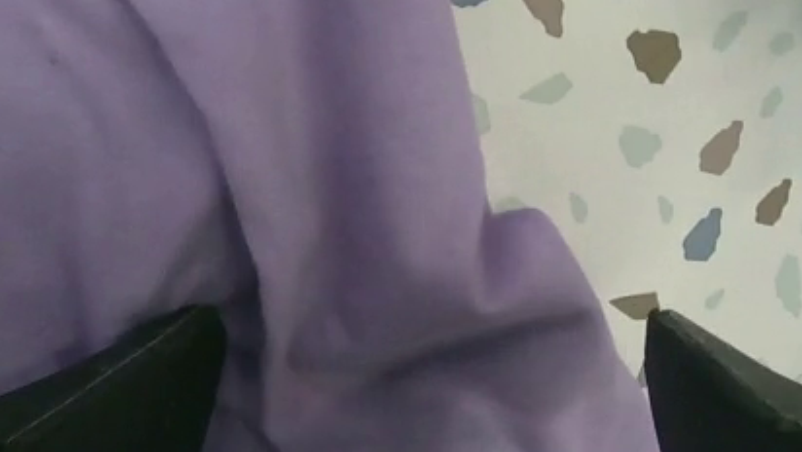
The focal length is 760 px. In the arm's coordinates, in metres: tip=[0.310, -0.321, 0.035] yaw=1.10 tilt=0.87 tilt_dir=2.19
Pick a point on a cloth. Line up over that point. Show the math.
Cloth: pixel (150, 69)
Where the gripper would land: (407, 315)
Gap right in the picture ≈ -0.047 m
Gap up in the picture ≈ 0.049 m
Picture right, in the arm's axes = (cos(yaw), sin(yaw)) = (cos(1.10), sin(1.10)) = (0.454, 0.891)
Picture up, in the arm's axes = (-sin(yaw), cos(yaw)) = (-0.891, 0.454)
Move = gap right × picture right + gap up × picture up = -0.047 × (0.454, 0.891) + 0.049 × (-0.891, 0.454) = (-0.065, -0.020) m
New position = tip + move = (0.310, -0.321) + (-0.065, -0.020) = (0.245, -0.341) m
Distance to move = √((-0.065)² + (-0.020)²) = 0.068 m
Already lined up (within 0.02 m)? 0.068 ≥ 0.02, so no
